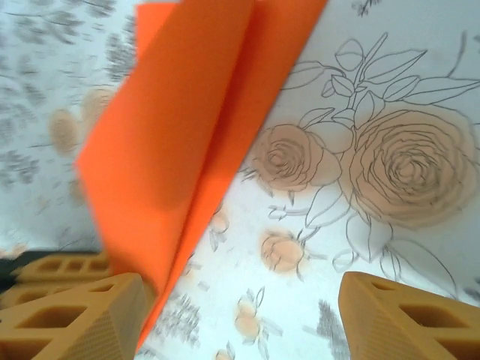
To center the gripper's aim on the orange sheet @ (280, 26), which vertical direction in the camera picture? Answer: Up
Given the gripper's current pointing direction, how far ahead of the fingertips is the orange sheet @ (280, 26)? Answer: About 4.7 cm
Relative to where the hand is now, is the orange sheet @ (280, 26) left or right? Answer: Right
